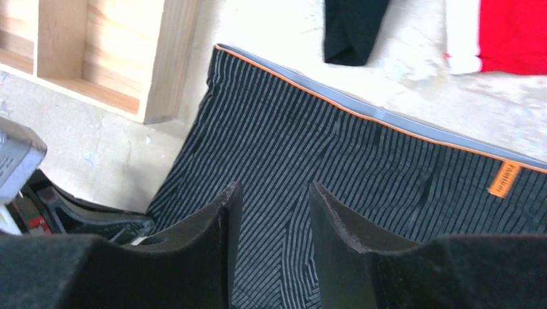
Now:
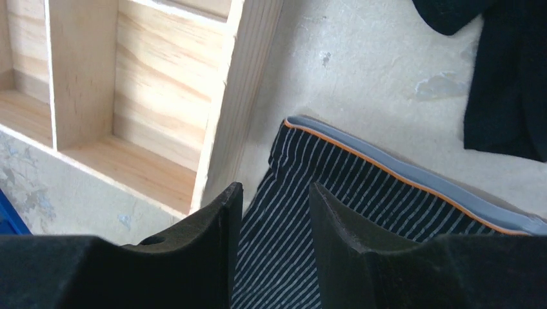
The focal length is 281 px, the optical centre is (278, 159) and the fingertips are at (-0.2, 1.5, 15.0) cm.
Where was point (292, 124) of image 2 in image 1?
[220, 47]
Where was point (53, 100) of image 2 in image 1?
[37, 35]
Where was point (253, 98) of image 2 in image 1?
[188, 36]
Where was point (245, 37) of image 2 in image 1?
out of view
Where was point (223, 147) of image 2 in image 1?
[162, 68]
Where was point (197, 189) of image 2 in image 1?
[143, 101]
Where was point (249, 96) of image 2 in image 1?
[184, 34]
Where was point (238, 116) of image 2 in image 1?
[175, 45]
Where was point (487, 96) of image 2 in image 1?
[330, 23]
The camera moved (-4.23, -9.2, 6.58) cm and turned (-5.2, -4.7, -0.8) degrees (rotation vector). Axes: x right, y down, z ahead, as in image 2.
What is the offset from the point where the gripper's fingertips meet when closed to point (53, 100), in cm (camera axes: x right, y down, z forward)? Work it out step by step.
In image 1: (37, 35)
Lens distortion: small
With the camera's turn undone = (37, 35) rotated by (5.2, 4.7, 0.8) degrees = (67, 9)
Parallax in y = 9 − 100 = -91 px
Pixels from centre = 9 − 159 = -150 px
Depth = (focal length × move down − pixels from centre × move ahead) ÷ parallax = (281 × (-9.2) − (-150) × 6.58) ÷ (-91) = (-2585.2 − (-987)) ÷ (-91) = -1598.2 ÷ (-91) = 17.6 cm
Right of the camera ≈ -14.3 cm
Down from the camera ≈ -3.8 cm
From the fingertips = (right, down, depth) − fingertips = (-14.3, -3.8, 17.6) − (-0.2, 1.5, 15.0) = (-14.1, -5.3, 2.6) cm
Would closing now pinch that exact spot? no
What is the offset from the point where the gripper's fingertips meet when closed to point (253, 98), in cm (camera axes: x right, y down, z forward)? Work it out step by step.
In image 1: (188, 36)
Lens distortion: small
With the camera's turn undone = (188, 36) rotated by (5.2, 4.7, 0.8) degrees = (211, 6)
Parallax in y = 6 − 98 = -92 px
Pixels from centre = 6 − 159 = -153 px
Depth = (focal length × move down − pixels from centre × move ahead) ÷ parallax = (281 × (-9.2) − (-153) × 6.58) ÷ (-92) = (-2585.2 − (-1006.74)) ÷ (-92) = -1578.46 ÷ (-92) = 17.2 cm
Right of the camera = (x − centre x) × depth ÷ focal length = (253 − 278) × 17.2 ÷ 281 = -1.5 cm
Down from the camera = (y − centre y) × depth ÷ focal length = (98 − 159) × 17.2 ÷ 281 = -3.7 cm
From the fingertips = (right, down, depth) − fingertips = (-1.5, -3.7, 17.2) − (-0.2, 1.5, 15.0) = (-1.3, -5.2, 2.2) cm
Would closing now pinch that exact spot? no
